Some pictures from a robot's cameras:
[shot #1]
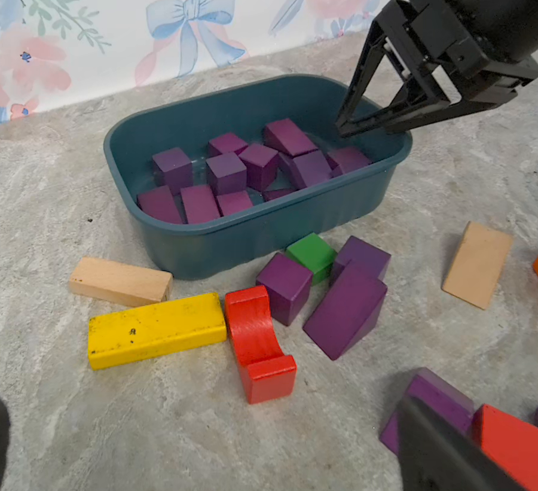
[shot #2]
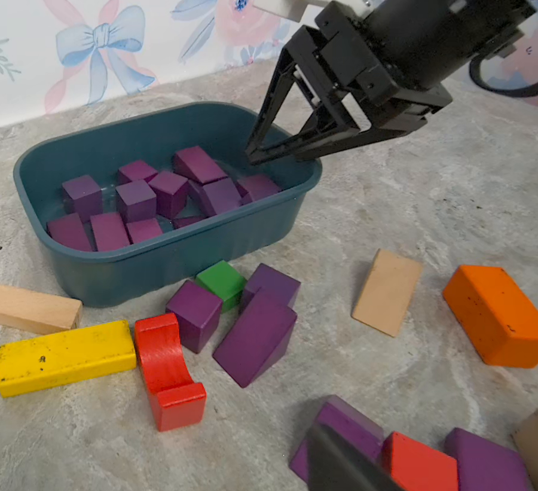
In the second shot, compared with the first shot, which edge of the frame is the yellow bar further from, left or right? right
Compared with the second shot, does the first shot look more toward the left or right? left
